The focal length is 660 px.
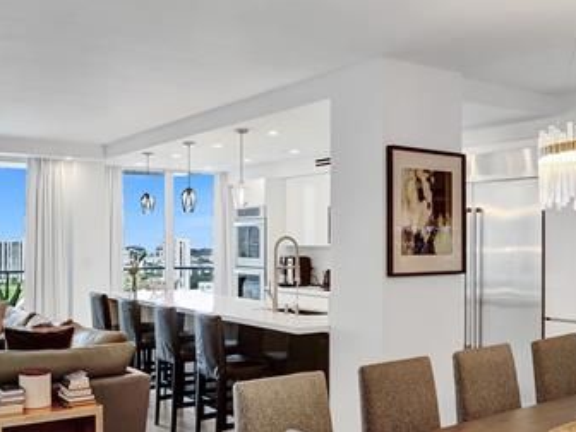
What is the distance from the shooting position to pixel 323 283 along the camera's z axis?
28.7 feet

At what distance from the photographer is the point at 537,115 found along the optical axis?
560 centimetres

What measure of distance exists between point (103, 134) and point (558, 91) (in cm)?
458

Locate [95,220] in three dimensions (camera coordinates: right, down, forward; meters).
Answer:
(-2.38, 0.06, 8.02)

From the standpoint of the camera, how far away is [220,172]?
9.47 meters

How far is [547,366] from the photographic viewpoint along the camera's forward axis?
3374 mm

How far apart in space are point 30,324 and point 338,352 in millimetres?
2946

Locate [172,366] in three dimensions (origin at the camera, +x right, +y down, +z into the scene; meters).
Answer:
(-0.96, 1.24, 5.38)

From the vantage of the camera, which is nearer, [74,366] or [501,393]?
[501,393]

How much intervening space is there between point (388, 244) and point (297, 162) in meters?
4.44

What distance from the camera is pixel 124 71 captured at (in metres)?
4.57

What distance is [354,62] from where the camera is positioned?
173 inches

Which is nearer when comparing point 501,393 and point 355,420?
point 501,393

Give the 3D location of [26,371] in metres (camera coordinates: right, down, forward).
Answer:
(-1.52, 0.91, 3.75)

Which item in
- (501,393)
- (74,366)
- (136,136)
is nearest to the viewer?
(501,393)

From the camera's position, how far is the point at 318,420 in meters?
2.50

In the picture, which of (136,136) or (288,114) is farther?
(136,136)

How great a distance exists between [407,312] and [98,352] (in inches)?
78.0

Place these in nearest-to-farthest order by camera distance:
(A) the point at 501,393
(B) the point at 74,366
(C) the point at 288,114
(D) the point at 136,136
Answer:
(A) the point at 501,393, (B) the point at 74,366, (C) the point at 288,114, (D) the point at 136,136

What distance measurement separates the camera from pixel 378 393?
2.65m

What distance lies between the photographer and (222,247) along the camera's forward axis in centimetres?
954

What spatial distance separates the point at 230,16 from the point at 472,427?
2.31 meters

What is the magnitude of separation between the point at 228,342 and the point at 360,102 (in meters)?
2.34
